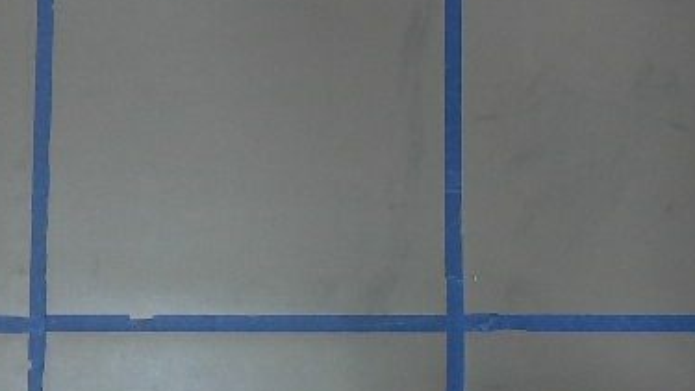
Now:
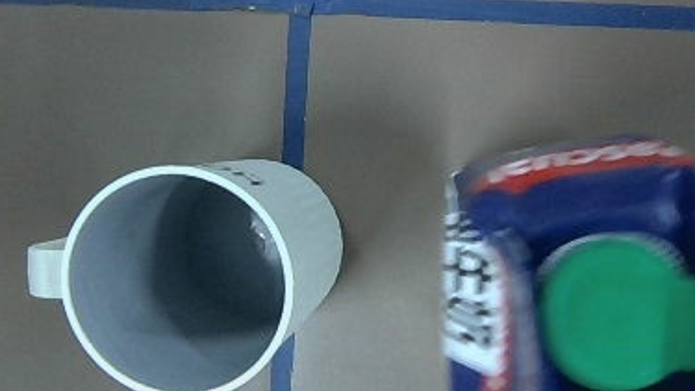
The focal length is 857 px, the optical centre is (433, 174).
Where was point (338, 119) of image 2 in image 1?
[77, 5]
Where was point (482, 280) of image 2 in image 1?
moved
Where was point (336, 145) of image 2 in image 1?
[76, 25]
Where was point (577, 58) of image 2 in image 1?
out of view
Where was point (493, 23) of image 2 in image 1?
out of view
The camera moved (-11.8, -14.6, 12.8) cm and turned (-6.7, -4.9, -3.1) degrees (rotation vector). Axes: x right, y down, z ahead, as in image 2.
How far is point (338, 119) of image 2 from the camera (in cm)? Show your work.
Match in image 1: (77, 5)
Lens distortion: small
Corrected for the turn = (77, 5) rotated by (6.7, 4.9, 3.1) degrees = (163, -112)
Shift in y = -112 − 119 = -231 px
Pixels from centre = -112 − 174 = -286 px
Depth = (focal length × move down − pixels from centre × move ahead) / shift = (857 × (-14.6) − (-286) × 12.8) / (-231) = (-12512.2 − (-3660.8)) / (-231) = -8851.4 / (-231) = 38.3 cm
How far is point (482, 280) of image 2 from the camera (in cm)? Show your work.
Match in image 1: it moved, so can't triangulate
Estimated depth ≈ 25.0 cm
